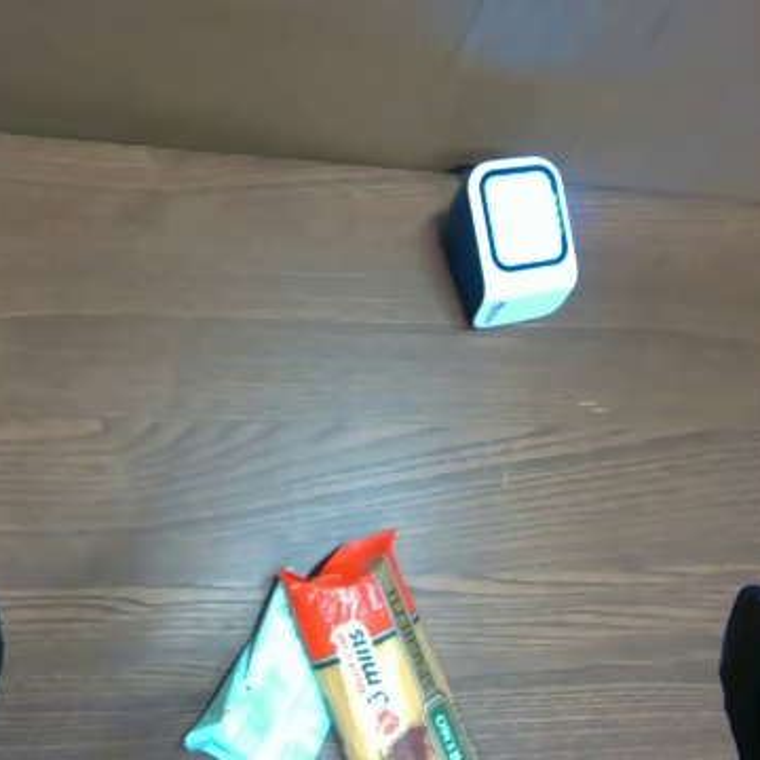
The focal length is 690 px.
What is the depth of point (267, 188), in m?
0.62
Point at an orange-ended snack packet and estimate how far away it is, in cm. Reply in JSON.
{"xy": [370, 651], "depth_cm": 47.4}
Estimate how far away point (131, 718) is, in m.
0.46
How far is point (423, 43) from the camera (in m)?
0.53
